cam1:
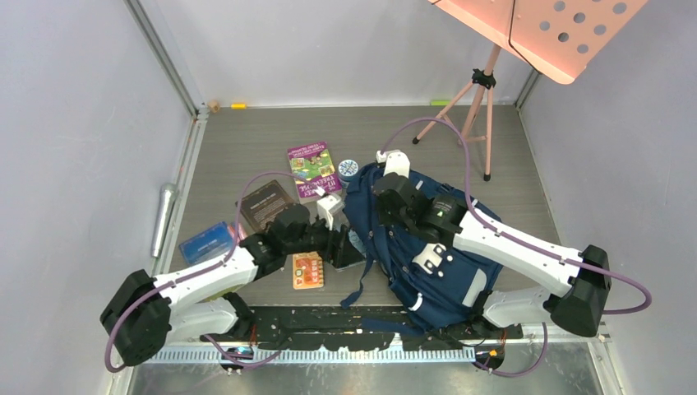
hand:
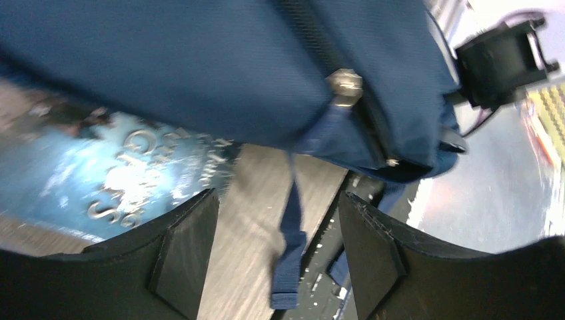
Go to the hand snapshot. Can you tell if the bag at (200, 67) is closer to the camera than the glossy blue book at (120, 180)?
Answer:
Yes
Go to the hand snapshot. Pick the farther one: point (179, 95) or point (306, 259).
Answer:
point (306, 259)
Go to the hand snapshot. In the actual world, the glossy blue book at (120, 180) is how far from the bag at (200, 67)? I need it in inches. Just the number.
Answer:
5.2
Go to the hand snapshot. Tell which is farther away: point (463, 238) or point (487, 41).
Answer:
point (463, 238)
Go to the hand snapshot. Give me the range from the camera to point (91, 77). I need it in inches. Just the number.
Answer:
3.8
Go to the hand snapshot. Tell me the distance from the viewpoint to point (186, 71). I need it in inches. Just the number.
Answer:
4.0
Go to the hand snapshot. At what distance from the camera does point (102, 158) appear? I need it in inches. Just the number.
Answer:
7.5
